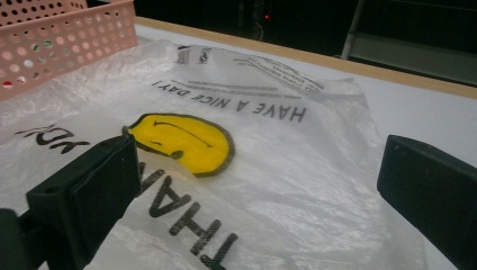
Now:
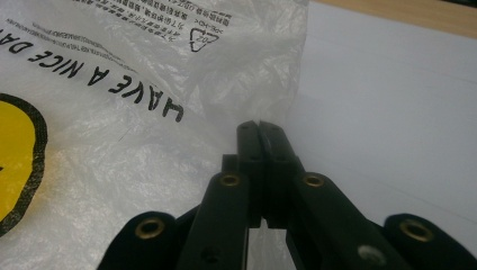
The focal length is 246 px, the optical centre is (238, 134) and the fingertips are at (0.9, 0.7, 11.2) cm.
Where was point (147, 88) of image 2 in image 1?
[278, 107]
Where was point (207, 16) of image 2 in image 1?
[313, 83]
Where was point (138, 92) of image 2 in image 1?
[271, 110]
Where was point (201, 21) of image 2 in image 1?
[310, 85]
